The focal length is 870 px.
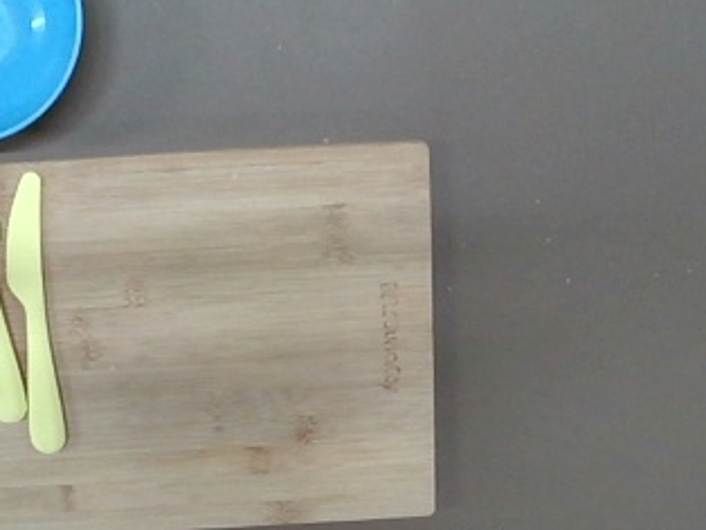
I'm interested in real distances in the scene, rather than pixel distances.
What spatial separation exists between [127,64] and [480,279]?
0.253m

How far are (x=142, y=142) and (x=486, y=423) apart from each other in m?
0.281

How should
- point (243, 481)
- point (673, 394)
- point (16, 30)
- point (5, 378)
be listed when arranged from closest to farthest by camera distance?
point (16, 30), point (5, 378), point (243, 481), point (673, 394)

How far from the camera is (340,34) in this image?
20.30 inches

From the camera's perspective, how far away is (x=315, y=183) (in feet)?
1.695

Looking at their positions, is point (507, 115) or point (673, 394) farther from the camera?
point (673, 394)

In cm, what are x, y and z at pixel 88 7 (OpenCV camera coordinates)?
(-15.5, -15.2, 49.2)

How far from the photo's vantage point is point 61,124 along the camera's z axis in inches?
19.81

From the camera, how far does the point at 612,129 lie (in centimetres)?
55.0

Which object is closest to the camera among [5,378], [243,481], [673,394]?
[5,378]

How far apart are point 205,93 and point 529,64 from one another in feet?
0.640

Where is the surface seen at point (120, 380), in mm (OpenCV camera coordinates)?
(-143, 71, 526)

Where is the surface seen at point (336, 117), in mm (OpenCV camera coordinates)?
(-11, -89, 525)

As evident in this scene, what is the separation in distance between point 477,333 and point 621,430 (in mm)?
116

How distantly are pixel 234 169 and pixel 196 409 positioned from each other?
5.94 inches

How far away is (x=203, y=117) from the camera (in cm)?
51.4

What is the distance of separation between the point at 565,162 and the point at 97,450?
339mm

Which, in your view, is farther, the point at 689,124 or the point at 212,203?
the point at 689,124

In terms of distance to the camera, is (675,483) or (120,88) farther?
(675,483)

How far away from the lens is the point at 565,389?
0.580 m

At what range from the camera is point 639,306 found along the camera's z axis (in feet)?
1.887

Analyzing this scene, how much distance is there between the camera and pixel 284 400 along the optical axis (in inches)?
21.34

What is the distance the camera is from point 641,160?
0.556 metres
